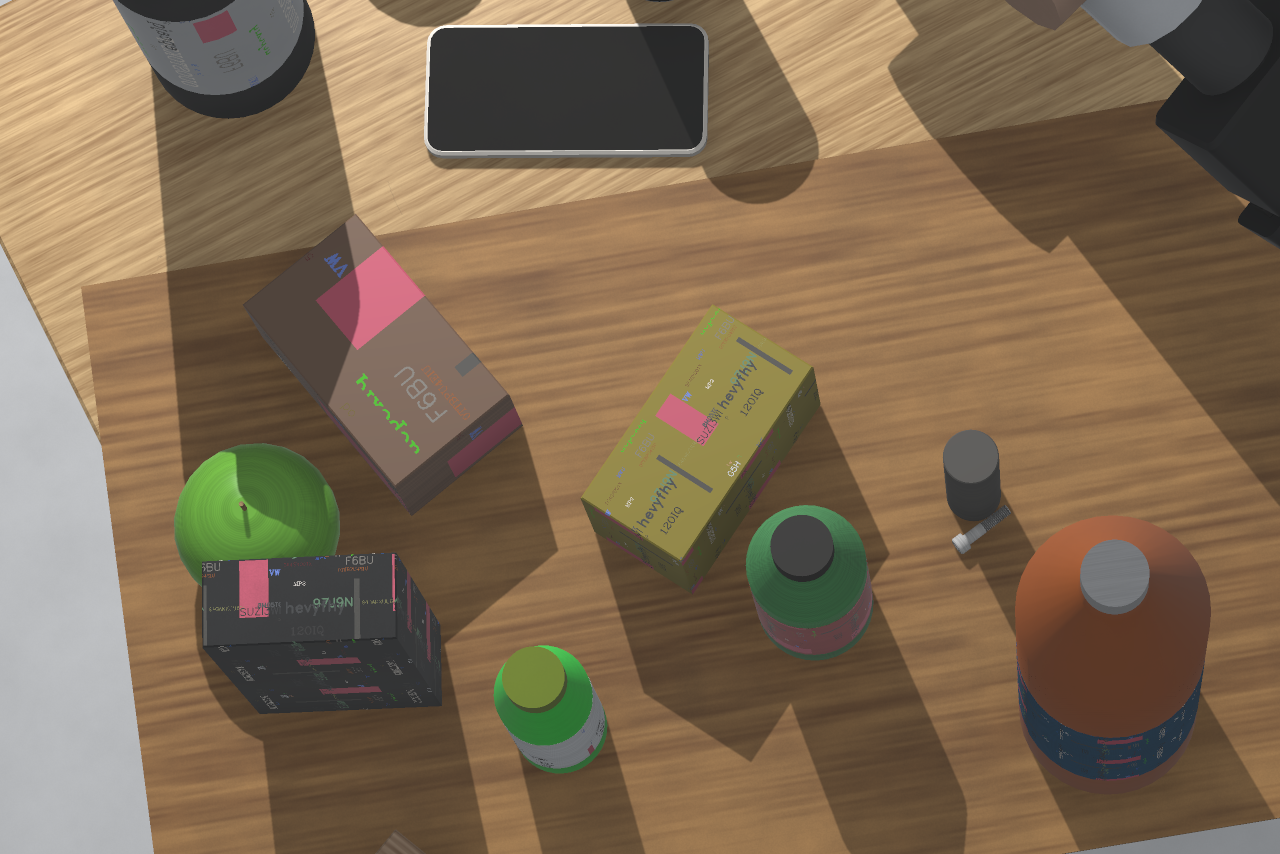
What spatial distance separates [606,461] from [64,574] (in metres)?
0.993

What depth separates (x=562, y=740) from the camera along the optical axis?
7.607 ft

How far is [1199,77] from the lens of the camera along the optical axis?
7.052 feet

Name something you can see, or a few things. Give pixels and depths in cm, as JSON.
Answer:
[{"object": "bolt", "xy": [979, 530], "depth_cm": 240.2}]

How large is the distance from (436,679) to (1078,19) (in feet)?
1.564

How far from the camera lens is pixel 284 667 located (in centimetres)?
230.5

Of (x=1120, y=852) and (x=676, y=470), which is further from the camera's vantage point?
(x=1120, y=852)

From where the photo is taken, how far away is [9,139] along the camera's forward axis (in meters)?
2.506

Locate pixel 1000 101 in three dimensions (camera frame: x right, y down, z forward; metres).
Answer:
(0.186, -0.168, 2.466)

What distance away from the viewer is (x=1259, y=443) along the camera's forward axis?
2408mm

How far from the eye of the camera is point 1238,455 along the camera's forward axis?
7.899ft

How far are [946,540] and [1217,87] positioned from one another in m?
0.349

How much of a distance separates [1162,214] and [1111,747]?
1.075 ft

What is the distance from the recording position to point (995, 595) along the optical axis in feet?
7.876

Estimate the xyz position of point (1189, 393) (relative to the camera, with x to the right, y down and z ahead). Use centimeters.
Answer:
(27.7, -1.7, 241.7)

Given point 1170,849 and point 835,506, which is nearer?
point 835,506

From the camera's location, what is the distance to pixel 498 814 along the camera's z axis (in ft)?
7.856

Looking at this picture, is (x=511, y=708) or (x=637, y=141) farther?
(x=637, y=141)
